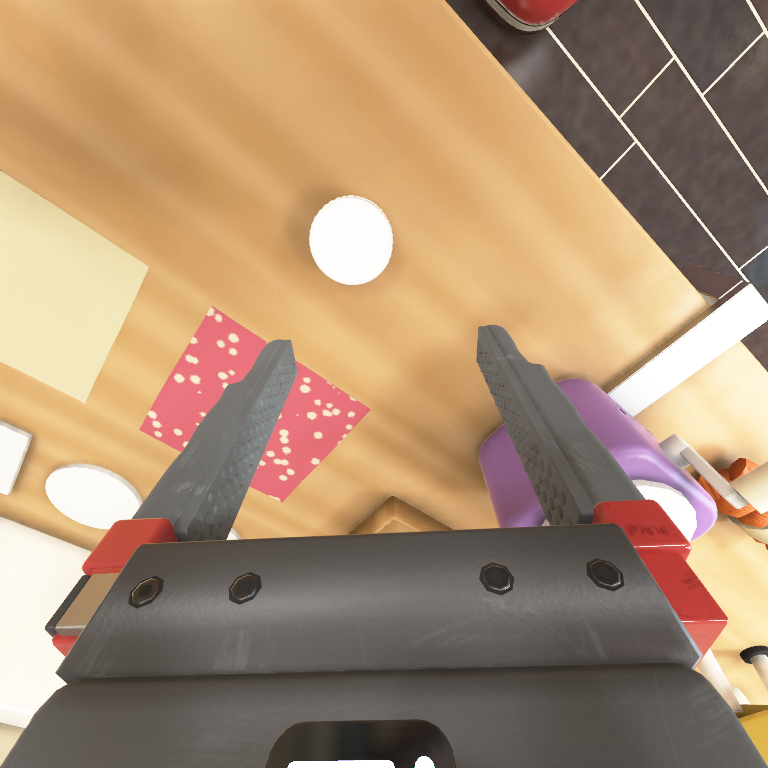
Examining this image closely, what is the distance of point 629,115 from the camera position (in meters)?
0.933

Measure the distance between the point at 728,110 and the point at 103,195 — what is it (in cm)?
135.0

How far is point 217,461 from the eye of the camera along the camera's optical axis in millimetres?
98

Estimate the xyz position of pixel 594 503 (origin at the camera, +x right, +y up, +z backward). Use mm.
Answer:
(43, -24, -76)

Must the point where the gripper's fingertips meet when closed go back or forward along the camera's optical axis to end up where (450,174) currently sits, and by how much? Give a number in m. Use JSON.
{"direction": "forward", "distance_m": 0.084}

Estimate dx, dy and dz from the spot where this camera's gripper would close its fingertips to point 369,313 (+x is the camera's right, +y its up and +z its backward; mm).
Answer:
(-12, 41, -134)

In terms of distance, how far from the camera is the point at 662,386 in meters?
0.325

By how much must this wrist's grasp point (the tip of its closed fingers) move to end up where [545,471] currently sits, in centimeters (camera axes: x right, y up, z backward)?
(3.9, -3.6, 7.6)

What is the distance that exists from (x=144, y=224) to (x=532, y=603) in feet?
1.065

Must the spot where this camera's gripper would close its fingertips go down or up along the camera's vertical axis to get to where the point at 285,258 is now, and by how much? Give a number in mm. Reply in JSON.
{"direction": "up", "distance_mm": 78}

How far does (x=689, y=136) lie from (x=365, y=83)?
115.9 centimetres

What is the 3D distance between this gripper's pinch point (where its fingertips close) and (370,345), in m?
0.150

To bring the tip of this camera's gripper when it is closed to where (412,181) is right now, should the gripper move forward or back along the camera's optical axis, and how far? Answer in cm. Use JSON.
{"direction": "forward", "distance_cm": 8.7}

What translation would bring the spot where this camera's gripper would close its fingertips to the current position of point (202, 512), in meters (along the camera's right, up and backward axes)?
(-0.042, -0.045, 0.082)

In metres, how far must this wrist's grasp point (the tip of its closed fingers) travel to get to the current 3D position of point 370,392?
0.175

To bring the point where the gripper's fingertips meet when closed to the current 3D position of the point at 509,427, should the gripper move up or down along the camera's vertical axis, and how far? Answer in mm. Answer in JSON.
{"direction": "down", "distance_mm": 29}

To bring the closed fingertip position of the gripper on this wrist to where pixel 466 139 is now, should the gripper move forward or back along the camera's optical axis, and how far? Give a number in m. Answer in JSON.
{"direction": "forward", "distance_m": 0.074}

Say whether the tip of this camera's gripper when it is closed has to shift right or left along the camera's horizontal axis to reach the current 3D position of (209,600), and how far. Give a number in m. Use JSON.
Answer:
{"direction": "left", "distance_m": 0.026}

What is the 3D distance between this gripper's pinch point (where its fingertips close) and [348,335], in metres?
0.150

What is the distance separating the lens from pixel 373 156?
24.7 centimetres
